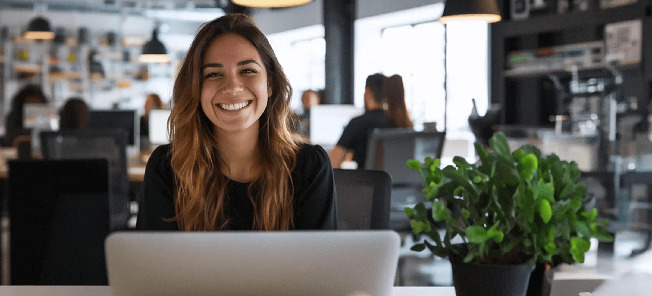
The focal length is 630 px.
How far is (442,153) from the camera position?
12.8 ft

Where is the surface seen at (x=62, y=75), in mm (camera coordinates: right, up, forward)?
(-4872, 1343, 11594)

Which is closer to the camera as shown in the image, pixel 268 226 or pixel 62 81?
pixel 268 226

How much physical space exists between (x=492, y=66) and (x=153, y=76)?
7.65 meters

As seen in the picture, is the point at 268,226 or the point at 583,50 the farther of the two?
the point at 583,50

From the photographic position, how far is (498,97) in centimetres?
718

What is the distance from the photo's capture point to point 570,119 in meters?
6.05

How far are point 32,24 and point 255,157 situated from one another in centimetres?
907

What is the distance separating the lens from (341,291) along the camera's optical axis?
80 centimetres

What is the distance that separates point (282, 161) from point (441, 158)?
2.52m

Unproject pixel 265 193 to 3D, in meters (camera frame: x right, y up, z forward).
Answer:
(-0.14, -0.11, 1.46)

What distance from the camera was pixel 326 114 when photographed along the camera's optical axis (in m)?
4.43

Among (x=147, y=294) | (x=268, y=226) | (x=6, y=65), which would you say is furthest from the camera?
(x=6, y=65)

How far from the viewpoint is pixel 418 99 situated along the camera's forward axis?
877 cm

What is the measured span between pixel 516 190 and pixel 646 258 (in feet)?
1.19

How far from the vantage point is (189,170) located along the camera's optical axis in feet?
4.74

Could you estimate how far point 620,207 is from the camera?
14.1 feet

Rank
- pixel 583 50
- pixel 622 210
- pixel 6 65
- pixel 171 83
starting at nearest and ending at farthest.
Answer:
1. pixel 171 83
2. pixel 622 210
3. pixel 583 50
4. pixel 6 65

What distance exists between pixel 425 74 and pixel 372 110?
4.92 meters

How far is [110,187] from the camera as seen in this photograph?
231 centimetres

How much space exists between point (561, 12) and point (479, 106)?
152 cm

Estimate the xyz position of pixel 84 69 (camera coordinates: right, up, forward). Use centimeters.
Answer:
(-456, 147, 1184)

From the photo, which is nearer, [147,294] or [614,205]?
[147,294]
